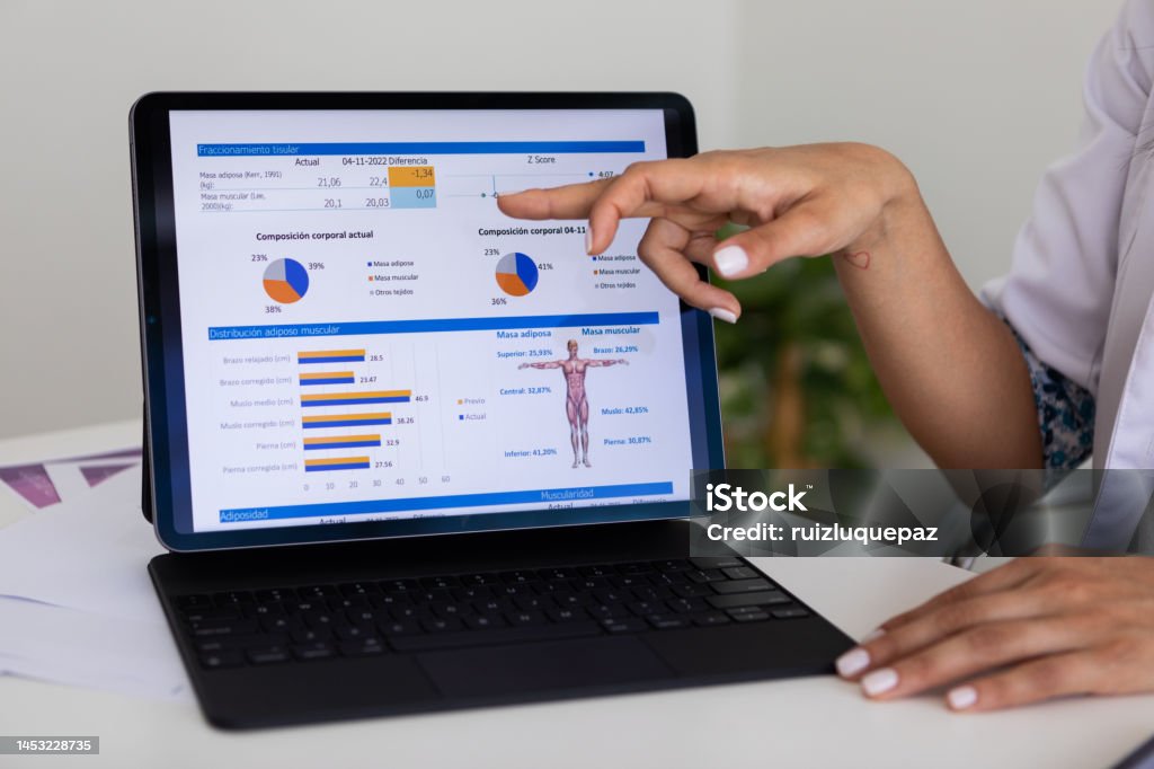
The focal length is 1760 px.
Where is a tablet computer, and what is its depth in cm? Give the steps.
Position in the image: (407, 319)
Edge pixels: (140, 282), (712, 365)
Span in the image = √((712 − 140)² + (365 − 282)²) = 578 px
Real span ≈ 28.0 cm
Distance = focal length × real span ÷ span in the image = 1760 × 28.0 ÷ 578 = 85.3 cm
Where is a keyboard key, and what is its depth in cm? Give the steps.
Position in the image: (495, 635)
Edge pixels: (389, 642), (598, 628)
Span in the image = √((598 − 389)² + (642 − 628)²) = 209 px
Real span ≈ 8.9 cm
Distance = focal length × real span ÷ span in the image = 1760 × 8.9 ÷ 209 = 74.9 cm
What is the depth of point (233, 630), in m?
0.74
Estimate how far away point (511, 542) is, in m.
0.87
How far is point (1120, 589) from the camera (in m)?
0.76
